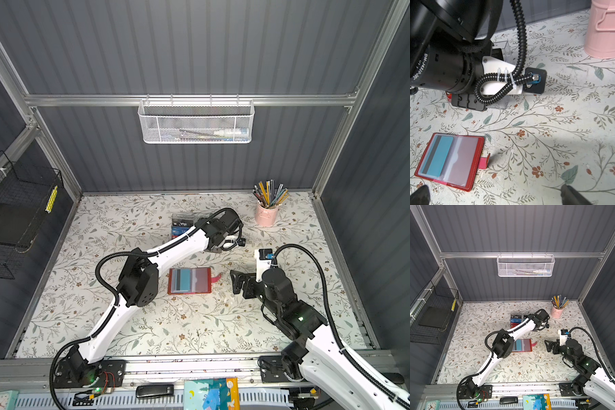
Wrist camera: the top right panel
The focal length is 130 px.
The axial distance from the jaws to the card holder @ (454,161) is 15.9 cm.
Along where the gripper points, the separation between its tips and the light-blue credit card @ (437,156) is 17.4 cm.
Aligning the TCP with the light-blue credit card @ (437,156) requires a shift to the left.
